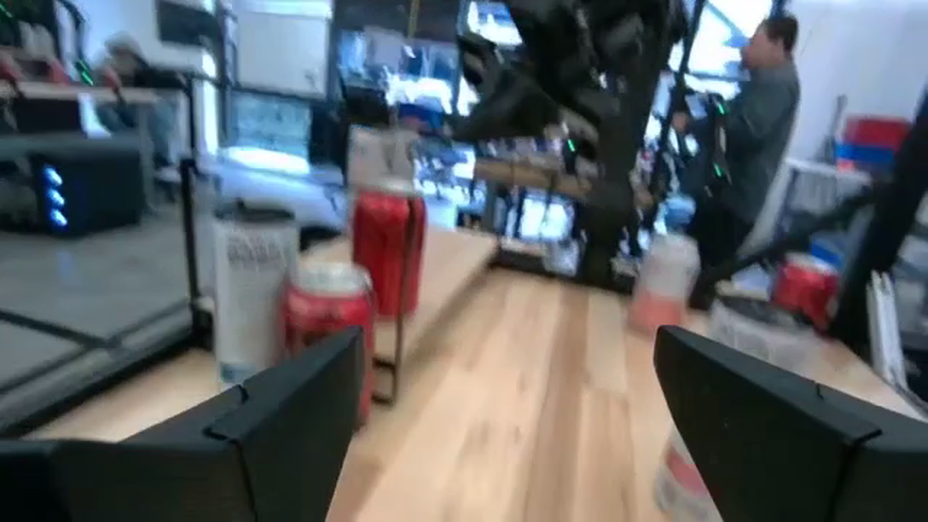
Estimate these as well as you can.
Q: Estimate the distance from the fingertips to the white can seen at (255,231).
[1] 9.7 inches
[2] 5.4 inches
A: [1] 9.7 inches
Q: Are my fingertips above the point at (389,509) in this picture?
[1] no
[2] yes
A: [2] yes
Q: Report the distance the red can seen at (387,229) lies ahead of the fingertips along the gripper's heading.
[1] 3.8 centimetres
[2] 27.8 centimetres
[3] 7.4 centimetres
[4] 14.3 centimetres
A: [2] 27.8 centimetres
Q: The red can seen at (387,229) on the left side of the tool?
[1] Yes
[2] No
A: [1] Yes
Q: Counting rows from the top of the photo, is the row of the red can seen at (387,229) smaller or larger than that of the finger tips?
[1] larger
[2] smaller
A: [2] smaller
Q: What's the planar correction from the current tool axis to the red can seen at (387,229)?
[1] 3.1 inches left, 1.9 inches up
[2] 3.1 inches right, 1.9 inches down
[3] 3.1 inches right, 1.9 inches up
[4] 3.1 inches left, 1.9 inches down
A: [4] 3.1 inches left, 1.9 inches down
